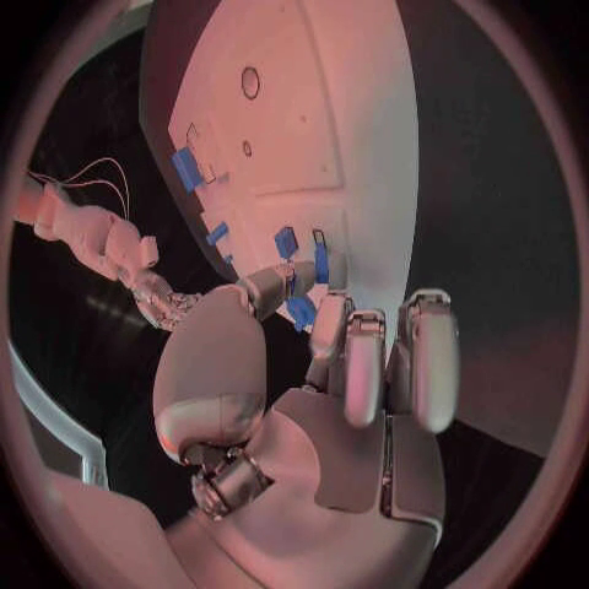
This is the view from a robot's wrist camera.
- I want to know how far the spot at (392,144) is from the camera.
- 7.2 centimeters
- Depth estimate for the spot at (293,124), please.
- 9.4 centimeters
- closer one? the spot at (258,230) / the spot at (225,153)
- the spot at (225,153)
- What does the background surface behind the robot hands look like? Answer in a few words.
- A dark, mostly black surface
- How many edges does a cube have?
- A cube has twelve edges.
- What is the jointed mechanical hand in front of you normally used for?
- It is normally used for grasping and handling objects.
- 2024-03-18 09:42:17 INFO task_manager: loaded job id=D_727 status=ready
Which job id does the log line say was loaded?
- The log line says job id D_727 was loaded.
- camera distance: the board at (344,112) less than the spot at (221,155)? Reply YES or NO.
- YES
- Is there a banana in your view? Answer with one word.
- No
